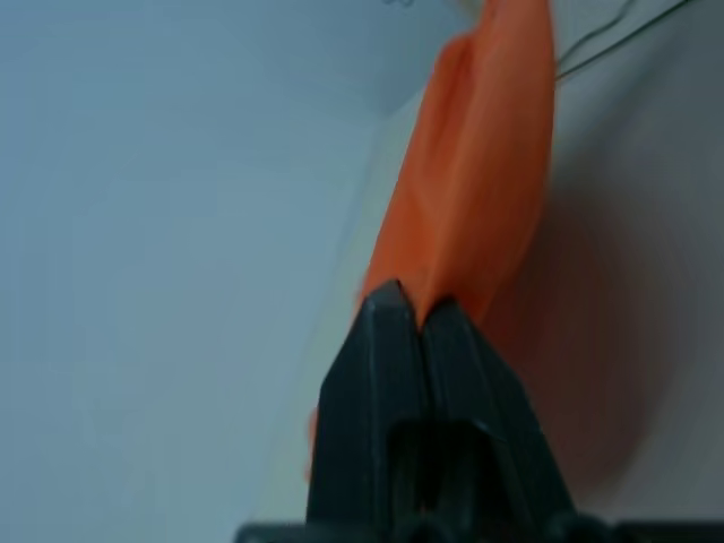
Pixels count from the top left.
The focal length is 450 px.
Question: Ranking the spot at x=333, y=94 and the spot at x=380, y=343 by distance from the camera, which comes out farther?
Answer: the spot at x=333, y=94

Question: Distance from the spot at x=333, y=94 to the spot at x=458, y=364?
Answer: 82.4 cm

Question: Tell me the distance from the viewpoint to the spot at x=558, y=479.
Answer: 6.5 cm

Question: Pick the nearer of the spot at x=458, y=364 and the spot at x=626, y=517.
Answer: the spot at x=458, y=364

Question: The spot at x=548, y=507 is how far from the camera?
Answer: 6.1 cm

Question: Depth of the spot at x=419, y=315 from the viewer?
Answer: 7.7 cm

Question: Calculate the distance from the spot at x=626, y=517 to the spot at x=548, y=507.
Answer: 11.7 cm

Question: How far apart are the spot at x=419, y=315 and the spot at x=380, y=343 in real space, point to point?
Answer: 1.1 cm

